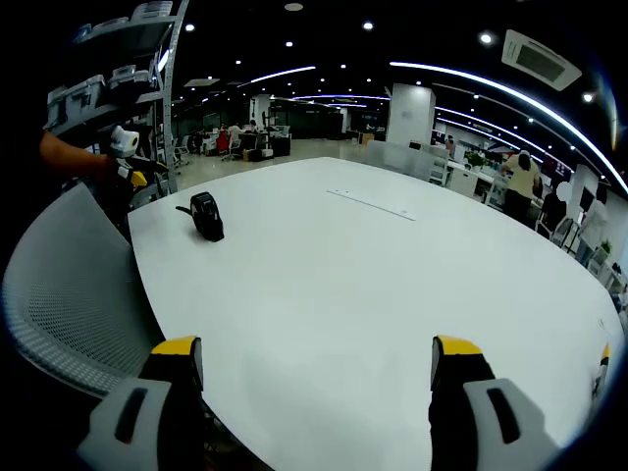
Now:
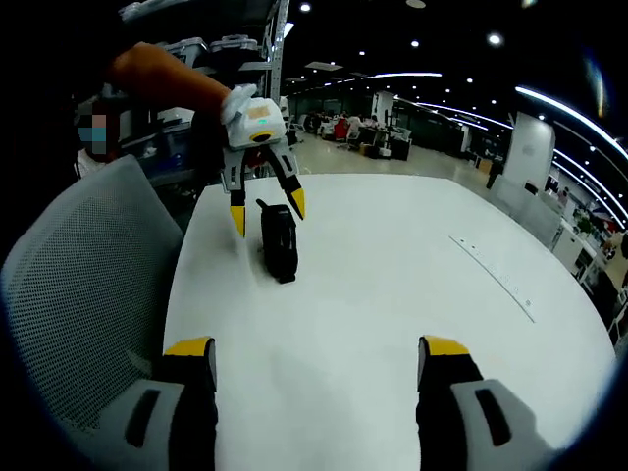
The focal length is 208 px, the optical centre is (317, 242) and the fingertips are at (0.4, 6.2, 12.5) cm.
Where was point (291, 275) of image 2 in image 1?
[221, 235]
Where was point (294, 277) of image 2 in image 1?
[224, 235]
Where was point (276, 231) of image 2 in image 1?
[204, 205]
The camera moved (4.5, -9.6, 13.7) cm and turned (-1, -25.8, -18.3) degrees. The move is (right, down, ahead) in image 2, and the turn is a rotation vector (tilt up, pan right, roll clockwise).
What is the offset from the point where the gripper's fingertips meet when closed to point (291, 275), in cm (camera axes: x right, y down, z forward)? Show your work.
In image 1: (221, 235)
Lens distortion: small
Without the rotation = (221, 235) rotated by (1, 25.8, 18.3) degrees = (326, 219)
Parallax in y = 219 - 275 = -56 px
Pixels from centre = 219 - 242 = -23 px
Depth = (focal length * move down - pixels from centre * move ahead) / parallax = (208 * (-9.6) - (-23) * 13.7) / (-56) = (-1996.8 - (-315.1)) / (-56) = -1681.7 / (-56) = 30.0 cm
Right of the camera = (x - centre x) * depth / focal length = (291 - 317) * 30.0 / 208 = -3.8 cm
Down from the camera = (y - centre y) * depth / focal length = (275 - 242) * 30.0 / 208 = 4.8 cm
From the fingertips = (right, down, depth) - fingertips = (-3.8, 4.8, 30.0) - (0.4, 6.2, 12.5) = (-4.2, -1.4, 17.5) cm
Between the fingers? no
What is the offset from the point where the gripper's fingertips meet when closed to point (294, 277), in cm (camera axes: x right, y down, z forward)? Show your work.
In image 1: (224, 235)
Lens distortion: small
Without the rotation = (224, 235) rotated by (1, 25.8, 18.3) degrees = (328, 220)
Parallax in y = 220 - 277 = -57 px
Pixels from centre = 220 - 242 = -22 px
Depth = (focal length * move down - pixels from centre * move ahead) / parallax = (208 * (-9.6) - (-22) * 13.7) / (-57) = (-1996.8 - (-301.4)) / (-57) = -1695.4 / (-57) = 29.7 cm
Right of the camera = (x - centre x) * depth / focal length = (294 - 317) * 29.7 / 208 = -3.3 cm
Down from the camera = (y - centre y) * depth / focal length = (277 - 242) * 29.7 / 208 = 5.0 cm
From the fingertips = (right, down, depth) - fingertips = (-3.3, 5.0, 29.7) - (0.4, 6.2, 12.5) = (-3.7, -1.2, 17.2) cm
Between the fingers? no
